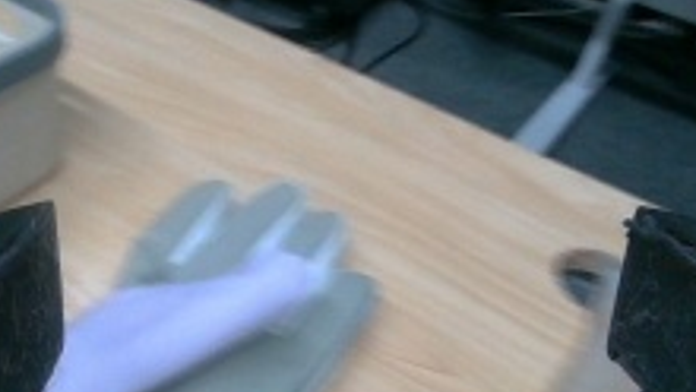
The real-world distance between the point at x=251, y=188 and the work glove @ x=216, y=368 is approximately 138 mm.
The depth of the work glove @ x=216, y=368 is 270 mm.
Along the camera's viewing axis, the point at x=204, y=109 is 434 mm out.
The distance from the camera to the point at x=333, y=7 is 1633 mm.
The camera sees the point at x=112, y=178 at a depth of 371 mm.
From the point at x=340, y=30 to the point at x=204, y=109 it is 1347 mm.
